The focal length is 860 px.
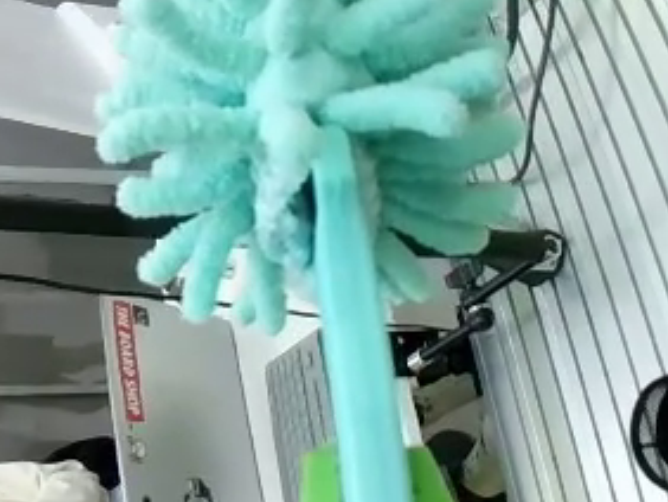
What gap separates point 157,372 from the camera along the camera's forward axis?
949 mm

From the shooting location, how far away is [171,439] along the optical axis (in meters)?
0.918

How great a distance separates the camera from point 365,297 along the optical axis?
12.9 centimetres

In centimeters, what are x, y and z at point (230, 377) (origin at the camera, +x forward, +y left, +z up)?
(102.3, 12.4, -15.2)

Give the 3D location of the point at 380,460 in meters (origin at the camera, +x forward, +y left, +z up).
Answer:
(0.115, -0.006, -0.028)

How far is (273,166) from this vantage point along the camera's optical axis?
0.454 ft

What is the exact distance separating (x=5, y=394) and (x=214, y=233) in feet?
9.118

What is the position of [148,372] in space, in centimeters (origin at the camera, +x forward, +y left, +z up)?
(93.9, 20.7, -13.6)

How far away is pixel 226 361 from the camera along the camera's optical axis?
1.029m

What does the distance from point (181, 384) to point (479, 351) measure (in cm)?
35.2

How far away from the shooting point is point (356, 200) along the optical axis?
0.447 feet

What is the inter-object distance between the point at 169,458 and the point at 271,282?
79.7 cm

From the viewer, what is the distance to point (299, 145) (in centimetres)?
13.6

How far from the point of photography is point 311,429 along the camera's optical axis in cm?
86.6

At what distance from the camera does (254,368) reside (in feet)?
3.300

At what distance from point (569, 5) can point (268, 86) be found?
631mm
